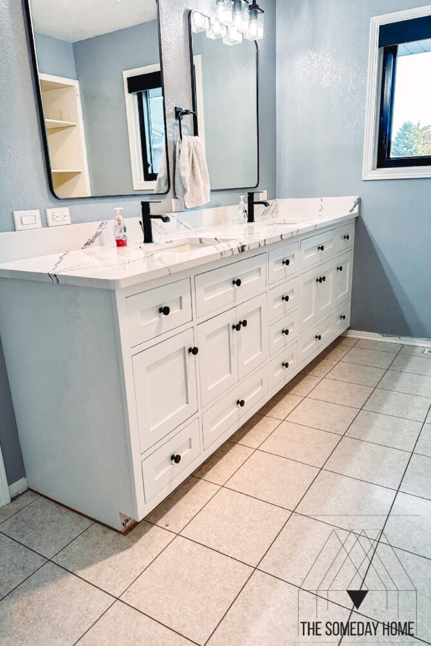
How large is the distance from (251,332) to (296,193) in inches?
68.2

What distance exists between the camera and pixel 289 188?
3.52 metres

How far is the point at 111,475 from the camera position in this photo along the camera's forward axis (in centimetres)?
159

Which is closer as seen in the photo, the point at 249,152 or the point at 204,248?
the point at 204,248

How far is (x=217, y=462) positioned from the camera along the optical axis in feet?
6.72

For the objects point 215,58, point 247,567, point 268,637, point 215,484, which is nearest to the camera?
point 268,637

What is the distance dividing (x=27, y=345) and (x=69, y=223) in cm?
57

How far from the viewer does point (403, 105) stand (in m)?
3.06

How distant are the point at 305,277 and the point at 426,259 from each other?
1.02 meters

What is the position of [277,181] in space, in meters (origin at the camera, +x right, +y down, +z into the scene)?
(0.47, -1.07, 3.55)

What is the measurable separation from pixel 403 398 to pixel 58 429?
1784mm

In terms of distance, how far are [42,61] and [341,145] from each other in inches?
84.2

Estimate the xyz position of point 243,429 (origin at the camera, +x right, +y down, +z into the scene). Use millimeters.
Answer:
(138, 526, 2315)

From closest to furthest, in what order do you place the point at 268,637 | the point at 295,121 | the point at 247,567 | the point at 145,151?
the point at 268,637, the point at 247,567, the point at 145,151, the point at 295,121

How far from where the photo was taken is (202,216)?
2750 millimetres

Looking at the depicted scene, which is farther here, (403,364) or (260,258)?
(403,364)

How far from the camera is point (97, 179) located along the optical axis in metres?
2.03

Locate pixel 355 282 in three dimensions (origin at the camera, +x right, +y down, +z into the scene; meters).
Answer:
(1.02, -0.29, 3.44)

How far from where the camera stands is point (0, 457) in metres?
1.79

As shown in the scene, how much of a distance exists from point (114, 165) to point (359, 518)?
1761mm

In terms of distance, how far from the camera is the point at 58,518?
1743mm

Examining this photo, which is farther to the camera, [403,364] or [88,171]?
[403,364]

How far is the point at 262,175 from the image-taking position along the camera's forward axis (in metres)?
3.36
